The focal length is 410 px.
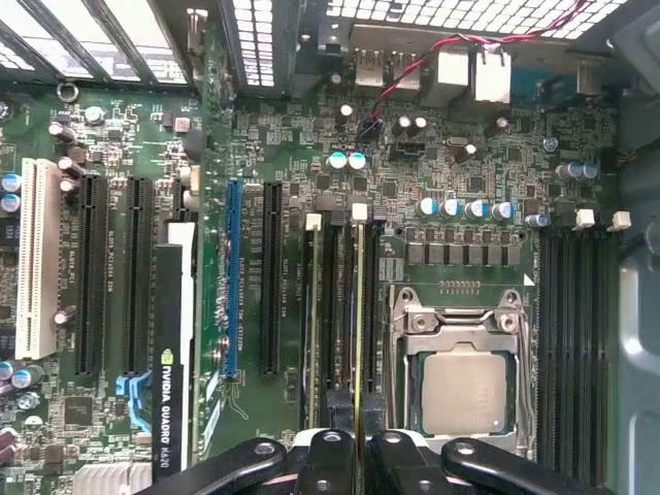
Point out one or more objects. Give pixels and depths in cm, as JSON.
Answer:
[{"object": "black graphics card", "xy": [170, 360], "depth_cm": 12.5}, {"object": "CPU socket", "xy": [465, 386], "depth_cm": 20.1}]

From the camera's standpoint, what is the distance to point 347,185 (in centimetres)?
20.3

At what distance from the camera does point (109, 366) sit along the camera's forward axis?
0.619ft

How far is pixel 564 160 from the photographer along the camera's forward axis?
0.22m

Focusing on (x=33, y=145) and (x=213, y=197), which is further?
(x=33, y=145)

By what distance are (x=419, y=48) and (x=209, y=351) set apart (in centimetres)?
15.7

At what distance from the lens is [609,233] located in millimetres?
213

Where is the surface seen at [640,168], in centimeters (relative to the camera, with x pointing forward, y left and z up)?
(20.8, -16.1, 4.4)

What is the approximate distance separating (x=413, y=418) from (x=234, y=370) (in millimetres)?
90

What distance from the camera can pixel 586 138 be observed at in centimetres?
22.0

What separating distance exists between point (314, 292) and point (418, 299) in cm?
5.6

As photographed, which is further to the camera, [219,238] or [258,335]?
[258,335]

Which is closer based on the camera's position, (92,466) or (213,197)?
(213,197)

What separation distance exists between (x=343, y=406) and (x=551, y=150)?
0.17 meters

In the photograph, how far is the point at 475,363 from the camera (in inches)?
7.96

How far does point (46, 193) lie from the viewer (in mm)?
175

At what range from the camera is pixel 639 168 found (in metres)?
0.21

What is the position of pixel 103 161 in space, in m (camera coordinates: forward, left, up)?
(0.190, 0.105, 0.043)
